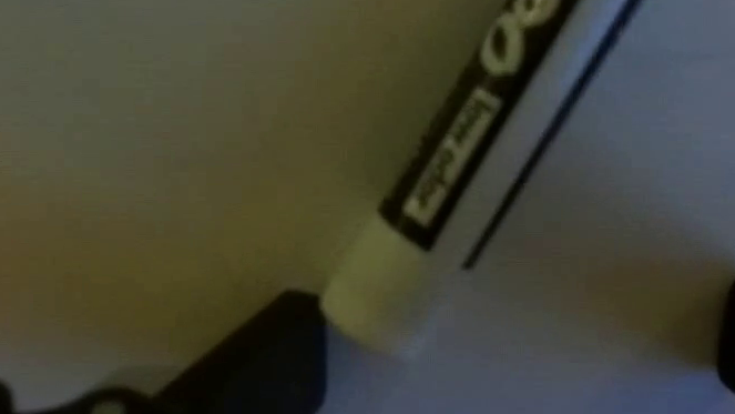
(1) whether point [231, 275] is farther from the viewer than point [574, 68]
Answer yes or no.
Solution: yes
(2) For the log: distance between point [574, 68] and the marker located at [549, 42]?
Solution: 0.2 in
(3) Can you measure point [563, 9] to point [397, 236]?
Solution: 1.7 in
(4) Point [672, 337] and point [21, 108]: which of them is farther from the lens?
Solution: point [672, 337]
